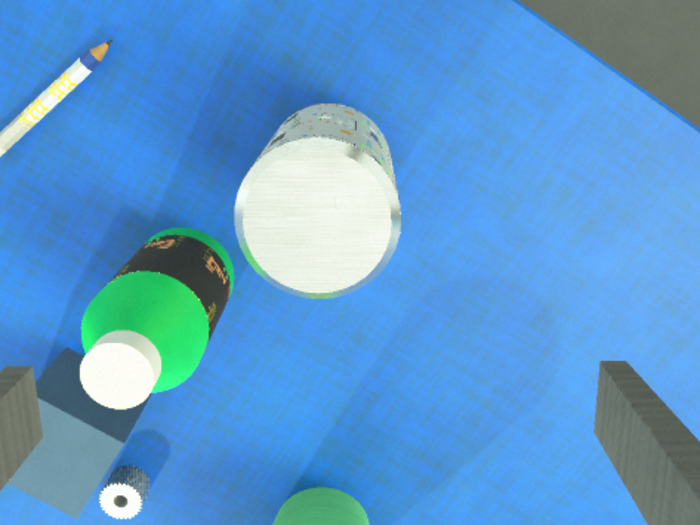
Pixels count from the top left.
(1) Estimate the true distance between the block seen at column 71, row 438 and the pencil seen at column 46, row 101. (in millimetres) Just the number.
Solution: 176
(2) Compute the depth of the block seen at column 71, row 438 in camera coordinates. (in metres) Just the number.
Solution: 0.409
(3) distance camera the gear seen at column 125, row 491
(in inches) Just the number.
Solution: 18.2
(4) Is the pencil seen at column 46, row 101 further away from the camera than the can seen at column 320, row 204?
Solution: yes
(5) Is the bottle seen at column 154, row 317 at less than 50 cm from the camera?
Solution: yes
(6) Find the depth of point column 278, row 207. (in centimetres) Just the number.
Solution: 30.1
